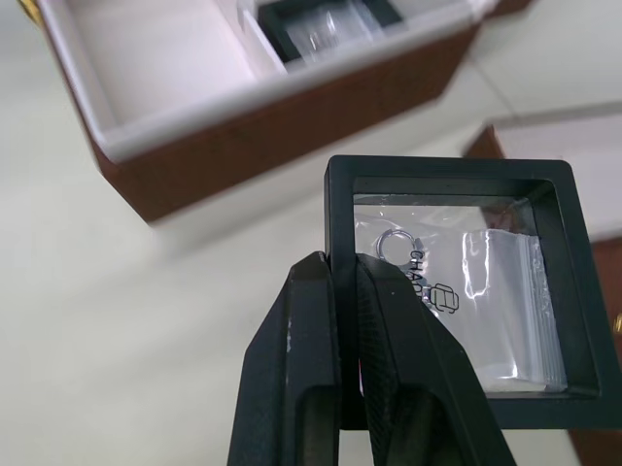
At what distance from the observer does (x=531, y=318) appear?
0.10m

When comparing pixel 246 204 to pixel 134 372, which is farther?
pixel 246 204

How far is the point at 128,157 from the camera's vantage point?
12.4cm

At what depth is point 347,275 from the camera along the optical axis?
93 millimetres

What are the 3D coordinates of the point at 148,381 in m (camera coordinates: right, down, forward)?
(-0.061, 0.056, 0.145)

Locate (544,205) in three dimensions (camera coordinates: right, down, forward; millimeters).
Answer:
(68, -8, 108)

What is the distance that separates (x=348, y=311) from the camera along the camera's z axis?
8.9 cm

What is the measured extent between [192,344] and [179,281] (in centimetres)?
2.7

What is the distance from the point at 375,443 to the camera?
2.79 inches

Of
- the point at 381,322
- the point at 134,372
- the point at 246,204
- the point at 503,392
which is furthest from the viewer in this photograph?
the point at 246,204

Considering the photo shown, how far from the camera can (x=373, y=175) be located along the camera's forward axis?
105 mm

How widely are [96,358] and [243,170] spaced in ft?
0.31

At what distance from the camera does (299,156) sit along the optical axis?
0.591 feet

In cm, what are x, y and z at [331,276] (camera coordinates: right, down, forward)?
(0.6, 1.0, 9.3)

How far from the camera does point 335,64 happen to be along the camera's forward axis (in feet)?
0.46

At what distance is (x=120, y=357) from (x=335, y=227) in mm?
106

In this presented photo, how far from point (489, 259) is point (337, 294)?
0.05 metres

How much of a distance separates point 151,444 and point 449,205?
133 mm

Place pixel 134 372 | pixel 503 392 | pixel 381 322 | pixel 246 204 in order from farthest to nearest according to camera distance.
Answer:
1. pixel 246 204
2. pixel 134 372
3. pixel 503 392
4. pixel 381 322

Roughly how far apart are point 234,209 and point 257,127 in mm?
43

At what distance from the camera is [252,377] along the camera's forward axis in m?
0.06

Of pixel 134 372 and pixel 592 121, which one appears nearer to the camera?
pixel 134 372
